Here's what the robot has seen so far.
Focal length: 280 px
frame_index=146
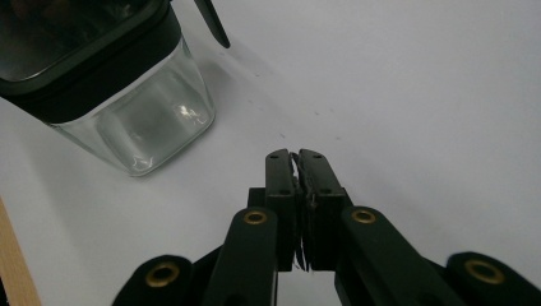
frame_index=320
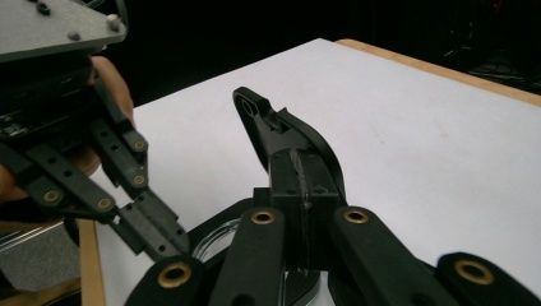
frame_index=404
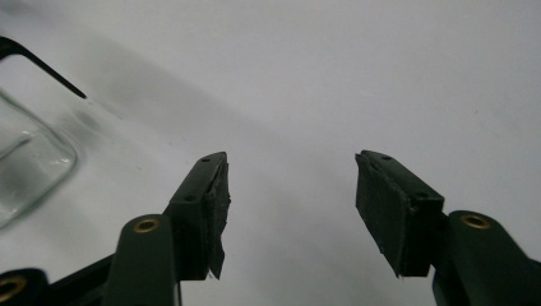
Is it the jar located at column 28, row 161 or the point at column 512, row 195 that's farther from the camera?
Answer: jar located at column 28, row 161
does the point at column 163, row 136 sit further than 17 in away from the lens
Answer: No.
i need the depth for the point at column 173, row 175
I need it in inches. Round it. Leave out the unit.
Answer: 7
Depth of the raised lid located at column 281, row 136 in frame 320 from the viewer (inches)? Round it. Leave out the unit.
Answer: 5
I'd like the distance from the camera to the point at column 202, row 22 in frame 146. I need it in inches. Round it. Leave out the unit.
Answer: 9
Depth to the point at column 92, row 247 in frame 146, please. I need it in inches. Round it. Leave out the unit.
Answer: 6
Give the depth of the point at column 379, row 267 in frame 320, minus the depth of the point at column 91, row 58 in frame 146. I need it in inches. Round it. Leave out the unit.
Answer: -2
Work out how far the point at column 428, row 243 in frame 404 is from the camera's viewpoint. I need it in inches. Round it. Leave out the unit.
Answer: 3
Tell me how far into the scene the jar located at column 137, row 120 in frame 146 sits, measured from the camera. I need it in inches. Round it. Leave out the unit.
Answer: 5
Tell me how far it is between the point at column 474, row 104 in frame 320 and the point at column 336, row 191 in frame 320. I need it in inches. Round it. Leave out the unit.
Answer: 15
